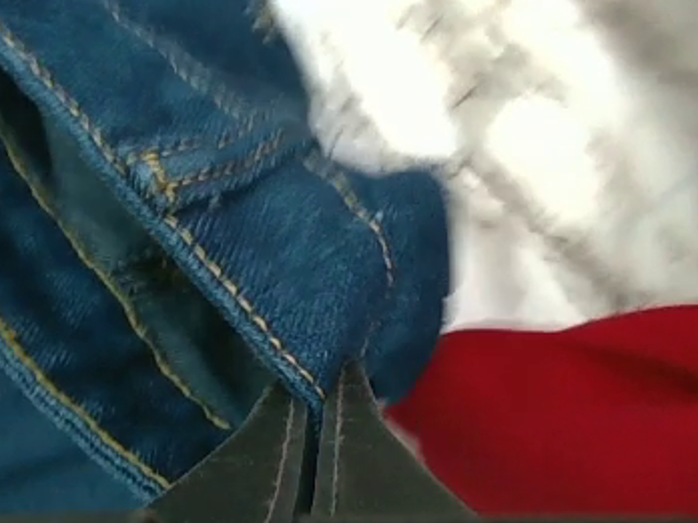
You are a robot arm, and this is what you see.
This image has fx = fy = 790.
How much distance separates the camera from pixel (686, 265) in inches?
about 13.7 inches

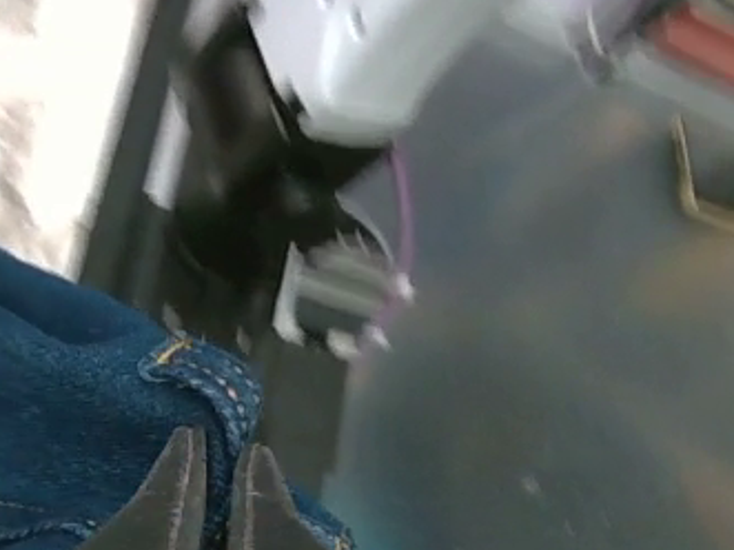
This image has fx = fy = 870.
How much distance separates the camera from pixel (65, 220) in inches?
about 16.9 inches

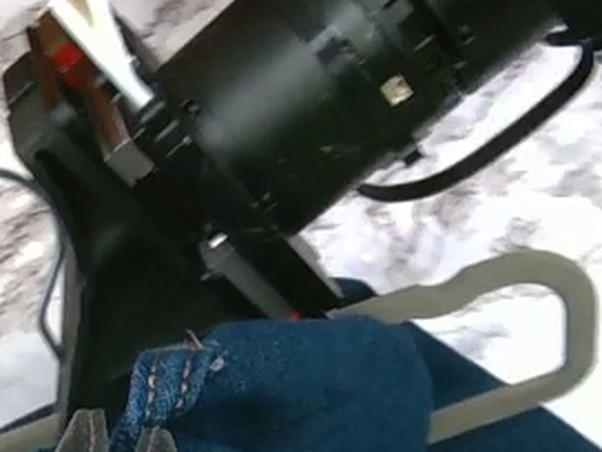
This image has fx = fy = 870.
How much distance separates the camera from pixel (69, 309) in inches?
about 9.3 inches

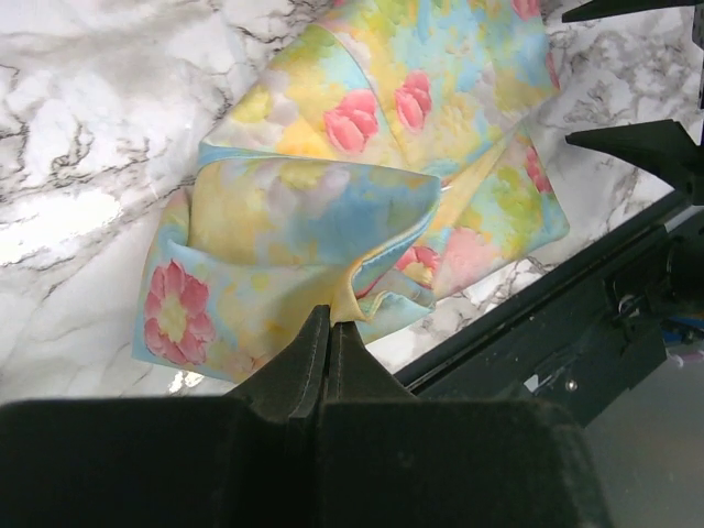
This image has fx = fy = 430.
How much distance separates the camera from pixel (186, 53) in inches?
about 9.7 inches

